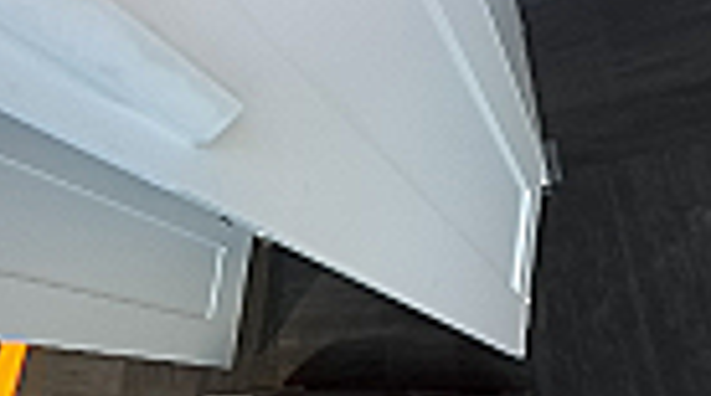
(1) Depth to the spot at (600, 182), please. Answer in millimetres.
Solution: It's roughly 911 mm from the lens.
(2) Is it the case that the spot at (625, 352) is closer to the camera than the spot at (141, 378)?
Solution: Yes.
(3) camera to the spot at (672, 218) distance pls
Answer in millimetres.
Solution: 828 mm.
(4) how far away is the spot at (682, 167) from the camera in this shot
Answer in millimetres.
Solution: Around 850 mm.
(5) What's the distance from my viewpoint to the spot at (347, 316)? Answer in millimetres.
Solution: Somewhere near 1088 mm.
